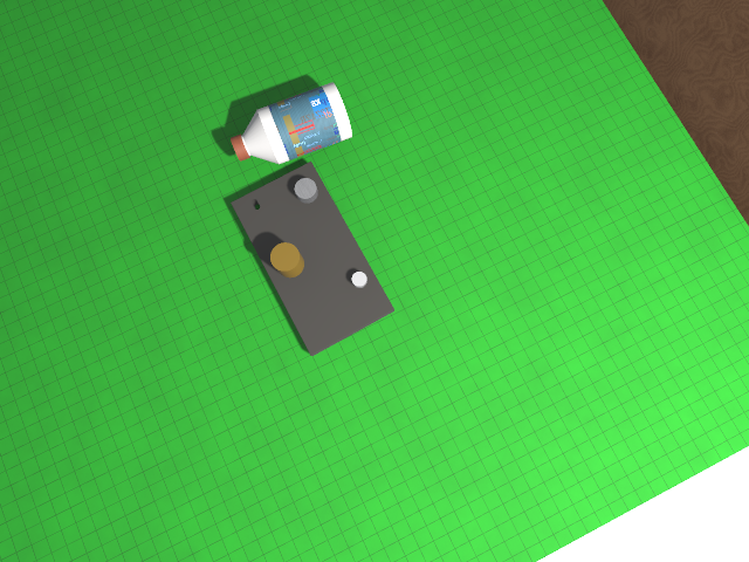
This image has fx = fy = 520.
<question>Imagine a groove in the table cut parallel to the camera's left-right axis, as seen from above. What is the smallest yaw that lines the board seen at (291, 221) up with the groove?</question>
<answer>61 deg</answer>
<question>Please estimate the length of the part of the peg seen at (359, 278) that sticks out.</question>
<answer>0.012 meters</answer>
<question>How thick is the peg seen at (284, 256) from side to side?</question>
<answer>0.034 meters</answer>
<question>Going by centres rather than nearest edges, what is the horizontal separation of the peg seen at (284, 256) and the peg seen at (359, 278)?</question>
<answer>0.086 meters</answer>
